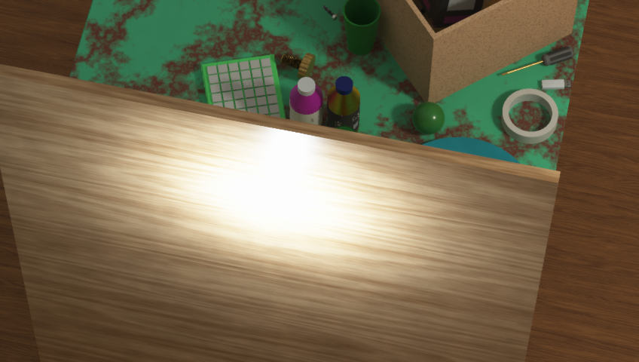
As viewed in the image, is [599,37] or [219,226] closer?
[219,226]

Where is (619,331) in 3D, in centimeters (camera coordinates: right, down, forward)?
(60.7, 30.5, 517.0)

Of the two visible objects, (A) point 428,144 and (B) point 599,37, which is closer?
(A) point 428,144

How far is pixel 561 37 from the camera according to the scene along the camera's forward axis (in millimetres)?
4519

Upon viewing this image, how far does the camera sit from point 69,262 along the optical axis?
4370 millimetres

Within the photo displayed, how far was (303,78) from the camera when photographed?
4.326m

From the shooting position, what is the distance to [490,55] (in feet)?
14.510

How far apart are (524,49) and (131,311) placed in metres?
0.831

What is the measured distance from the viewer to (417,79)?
14.546 feet

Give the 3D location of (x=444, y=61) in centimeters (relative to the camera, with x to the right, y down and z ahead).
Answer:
(21.2, -20.3, 434.6)

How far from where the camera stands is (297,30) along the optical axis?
178.14 inches

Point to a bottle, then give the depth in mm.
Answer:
[306,102], 4333 mm

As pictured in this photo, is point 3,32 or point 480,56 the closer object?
point 480,56

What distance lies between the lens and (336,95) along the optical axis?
14.162 feet

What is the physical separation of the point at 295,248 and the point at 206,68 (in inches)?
18.74

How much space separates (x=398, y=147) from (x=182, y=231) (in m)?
0.526

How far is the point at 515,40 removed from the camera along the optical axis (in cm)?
442.8

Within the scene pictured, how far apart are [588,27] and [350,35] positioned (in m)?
1.201
